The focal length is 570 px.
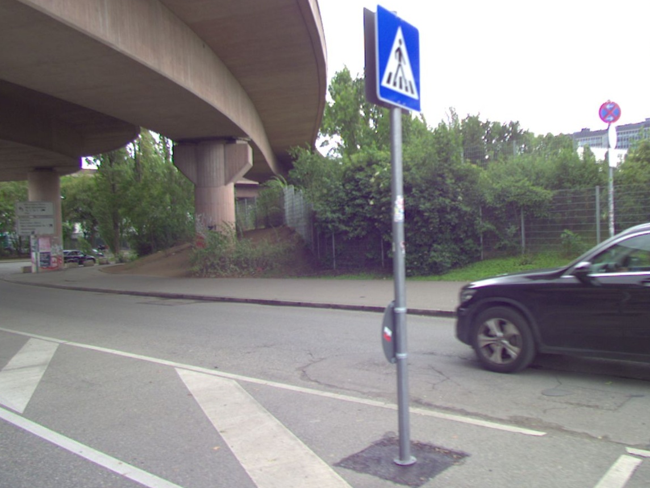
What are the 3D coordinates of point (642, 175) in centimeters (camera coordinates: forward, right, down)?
(1636, 954, -201)

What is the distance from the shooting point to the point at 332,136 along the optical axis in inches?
2271

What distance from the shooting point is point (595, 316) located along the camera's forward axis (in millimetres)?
5420

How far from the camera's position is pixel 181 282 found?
23.4 metres

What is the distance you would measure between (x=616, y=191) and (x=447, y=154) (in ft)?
17.5

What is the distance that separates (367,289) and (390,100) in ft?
41.6

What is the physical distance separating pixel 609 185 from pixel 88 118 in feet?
96.5

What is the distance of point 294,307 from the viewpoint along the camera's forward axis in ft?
45.9

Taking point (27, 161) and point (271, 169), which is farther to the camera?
point (271, 169)

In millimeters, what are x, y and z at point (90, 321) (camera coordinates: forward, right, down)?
(12829, -5101, 1627)

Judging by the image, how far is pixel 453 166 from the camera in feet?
59.9

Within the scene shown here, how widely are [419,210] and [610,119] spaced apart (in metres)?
8.62

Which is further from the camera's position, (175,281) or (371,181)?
(175,281)

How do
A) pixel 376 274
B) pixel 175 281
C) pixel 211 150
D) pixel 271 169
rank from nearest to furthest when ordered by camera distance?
pixel 376 274, pixel 175 281, pixel 211 150, pixel 271 169

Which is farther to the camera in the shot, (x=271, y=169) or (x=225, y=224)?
(x=271, y=169)

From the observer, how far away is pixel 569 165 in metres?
17.4

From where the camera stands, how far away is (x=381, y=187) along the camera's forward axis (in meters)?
18.8

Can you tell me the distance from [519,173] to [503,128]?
196ft

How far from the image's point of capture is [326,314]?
12264 millimetres

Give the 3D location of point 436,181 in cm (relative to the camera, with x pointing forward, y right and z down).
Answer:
(1830, 366, -200)

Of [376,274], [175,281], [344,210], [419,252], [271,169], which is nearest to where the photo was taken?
[419,252]

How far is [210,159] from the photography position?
28524mm

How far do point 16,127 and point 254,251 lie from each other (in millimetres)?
12911
